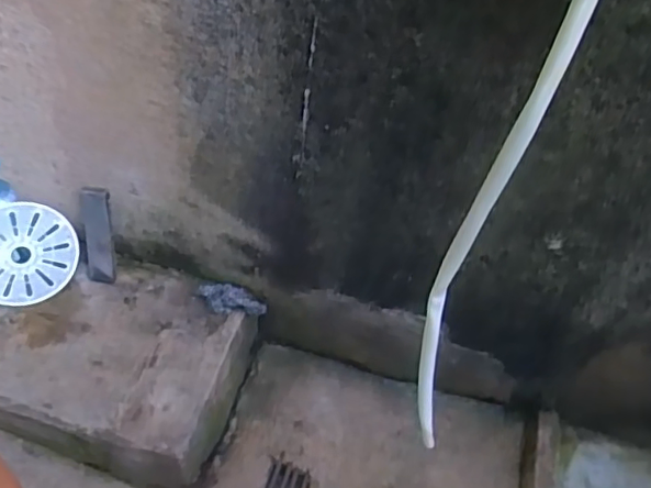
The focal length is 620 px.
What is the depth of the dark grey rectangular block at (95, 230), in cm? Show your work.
Edges: (92, 187), (102, 283)
True size ≈ 19.0 cm
Size in the image = √((102 − 92)² + (283 − 187)²) = 97 px
Distance = focal length × true size / size in the image = 620 × 19.0 / 97 = 121.4 cm
